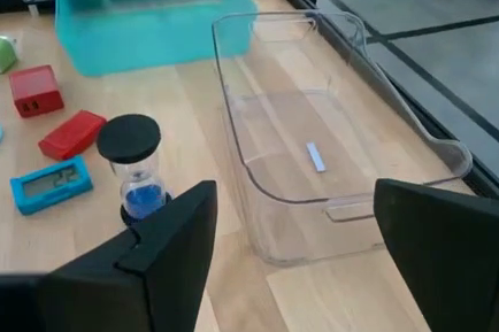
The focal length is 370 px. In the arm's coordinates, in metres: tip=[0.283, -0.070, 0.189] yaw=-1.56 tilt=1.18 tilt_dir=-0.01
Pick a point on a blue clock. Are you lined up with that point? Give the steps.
Blue clock: pixel (55, 183)
Going straight down, the gripper lands: below the image
Offset right in the image ≈ -0.192 m
Offset up in the image ≈ 0.151 m
Image right, in the arm's axes = (cos(yaw), sin(yaw)) = (cos(-1.56), sin(-1.56)) = (0.011, -1.000)
Image up, in the arm's axes = (-sin(yaw), cos(yaw)) = (1.000, 0.011)
Move = offset right × image right + offset up × image up = -0.192 × (0.011, -1.000) + 0.151 × (1.000, 0.011) = (0.149, 0.194) m
New position = tip + move = (0.283, -0.070) + (0.149, 0.194) = (0.432, 0.124) m
Length of the move = √(0.149² + 0.194²) = 0.245 m
Lined up (within 0.02 m)? 0.245 ≥ 0.02, so no
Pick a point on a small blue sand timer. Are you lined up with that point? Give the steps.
Small blue sand timer: pixel (130, 137)
Going straight down, the gripper lands: below the image
Offset right in the image ≈ -0.103 m
Offset up in the image ≈ 0.130 m
Image right, in the arm's axes = (cos(yaw), sin(yaw)) = (cos(-1.56), sin(-1.56)) = (0.011, -1.000)
Image up, in the arm's axes = (-sin(yaw), cos(yaw)) = (1.000, 0.011)
Move = offset right × image right + offset up × image up = -0.103 × (0.011, -1.000) + 0.130 × (1.000, 0.011) = (0.129, 0.104) m
New position = tip + move = (0.283, -0.070) + (0.129, 0.104) = (0.412, 0.034) m
Length of the move = √(0.129² + 0.104²) = 0.166 m
Lined up (within 0.02 m)? 0.166 ≥ 0.02, so no
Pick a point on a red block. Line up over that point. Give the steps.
Red block: pixel (35, 91)
Going straight down, the gripper lands: below the image
Offset right in the image ≈ -0.256 m
Offset up in the image ≈ 0.263 m
Image right, in the arm's axes = (cos(yaw), sin(yaw)) = (cos(-1.56), sin(-1.56)) = (0.011, -1.000)
Image up, in the arm's axes = (-sin(yaw), cos(yaw)) = (1.000, 0.011)
Move = offset right × image right + offset up × image up = -0.256 × (0.011, -1.000) + 0.263 × (1.000, 0.011) = (0.260, 0.259) m
New position = tip + move = (0.283, -0.070) + (0.260, 0.259) = (0.543, 0.189) m
Length of the move = √(0.260² + 0.259²) = 0.367 m
Lined up already (within 0.02 m)? 0.367 ≥ 0.02, so no
